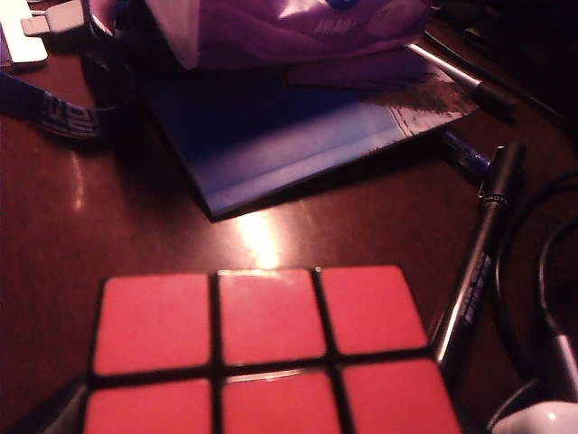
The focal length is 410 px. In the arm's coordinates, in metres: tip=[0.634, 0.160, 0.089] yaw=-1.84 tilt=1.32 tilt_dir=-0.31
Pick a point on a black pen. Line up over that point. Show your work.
Black pen: pixel (479, 262)
Going straight down, the gripper lands at: (255, 375)
Gap right in the picture ≈ 0.084 m
Gap up in the picture ≈ 0.061 m
Picture right, in the arm's axes = (cos(yaw), sin(yaw)) = (cos(-1.84), sin(-1.84)) = (-0.266, -0.964)
Picture up, in the arm's axes = (-sin(yaw), cos(yaw)) = (0.964, -0.266)
Move = gap right × picture right + gap up × picture up = 0.084 × (-0.266, -0.964) + 0.061 × (0.964, -0.266) = (0.036, -0.097) m
Goal = tip + move = (0.634, 0.160) + (0.036, -0.097) = (0.670, 0.063) m
Distance to move = √(0.036² + (-0.097)²) = 0.103 m
Lined up already (within 0.02 m)? 0.103 ≥ 0.02, so no
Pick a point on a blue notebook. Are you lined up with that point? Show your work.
Blue notebook: pixel (289, 136)
Going straight down, the gripper lands at: (255, 375)
Gap right in the picture ≈ 0.006 m
Gap up in the picture ≈ 0.117 m
Picture right, in the arm's axes = (cos(yaw), sin(yaw)) = (cos(-1.84), sin(-1.84)) = (-0.266, -0.964)
Picture up, in the arm's axes = (-sin(yaw), cos(yaw)) = (0.964, -0.266)
Move = gap right × picture right + gap up × picture up = 0.006 × (-0.266, -0.964) + 0.117 × (0.964, -0.266) = (0.111, -0.037) m
Goal = tip + move = (0.634, 0.160) + (0.111, -0.037) = (0.745, 0.123) m
Distance to move = √(0.111² + (-0.037)²) = 0.117 m
Lined up (within 0.02 m)? 0.117 ≥ 0.02, so no
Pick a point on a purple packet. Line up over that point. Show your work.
Purple packet: pixel (298, 31)
Going straight down, the gripper lands at: (255, 375)
Gap right in the picture ≈ 0.003 m
Gap up in the picture ≈ 0.146 m
Picture right, in the arm's axes = (cos(yaw), sin(yaw)) = (cos(-1.84), sin(-1.84)) = (-0.266, -0.964)
Picture up, in the arm's axes = (-sin(yaw), cos(yaw)) = (0.964, -0.266)
Move = gap right × picture right + gap up × picture up = 0.003 × (-0.266, -0.964) + 0.146 × (0.964, -0.266) = (0.140, -0.042) m
Goal = tip + move = (0.634, 0.160) + (0.140, -0.042) = (0.774, 0.118) m
Distance to move = √(0.140² + (-0.042)²) = 0.146 m
Lined up already (within 0.02 m)? 0.146 ≥ 0.02, so no
